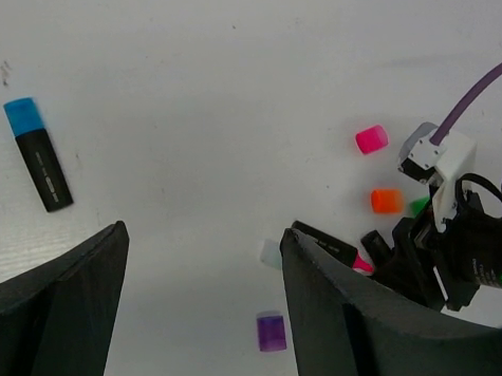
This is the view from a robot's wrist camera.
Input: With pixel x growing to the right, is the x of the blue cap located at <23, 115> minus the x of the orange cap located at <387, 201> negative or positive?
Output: negative
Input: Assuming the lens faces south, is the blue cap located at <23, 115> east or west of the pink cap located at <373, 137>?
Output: east
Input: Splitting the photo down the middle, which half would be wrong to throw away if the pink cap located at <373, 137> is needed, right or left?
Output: right
